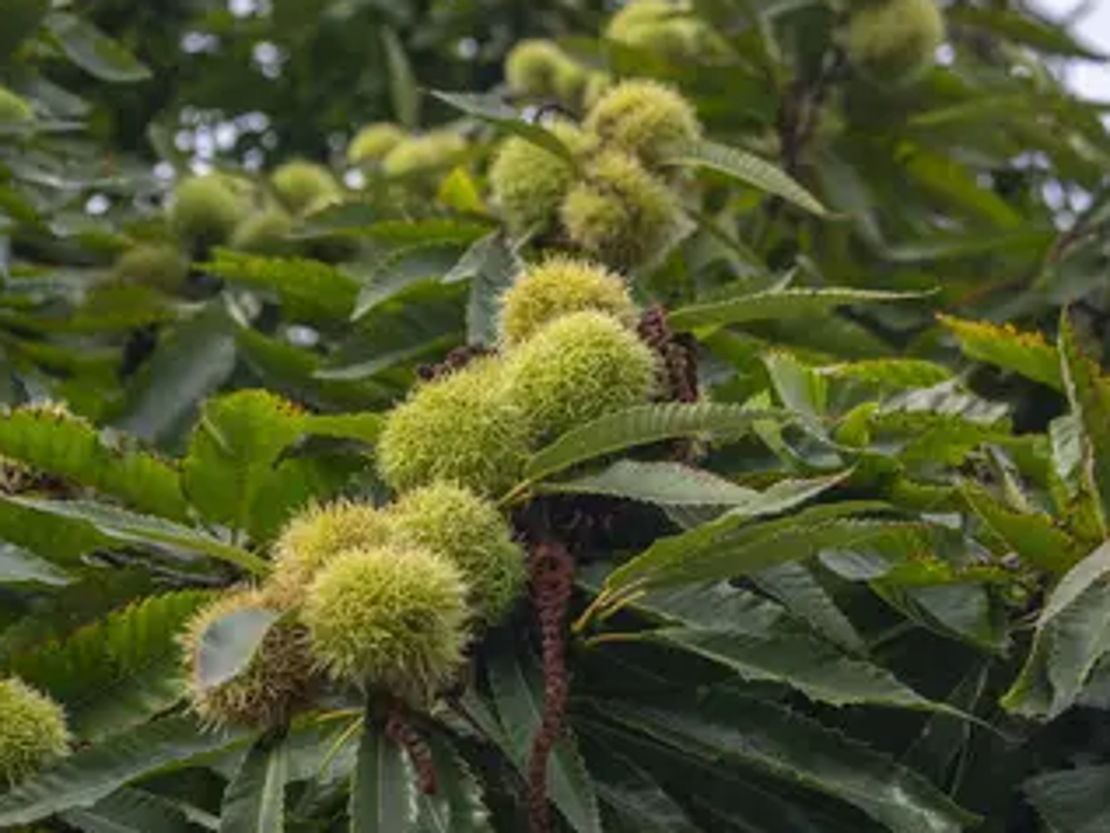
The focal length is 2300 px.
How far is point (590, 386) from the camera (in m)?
1.90
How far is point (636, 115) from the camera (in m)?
2.60
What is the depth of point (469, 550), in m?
1.80
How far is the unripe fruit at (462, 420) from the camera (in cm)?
187.3
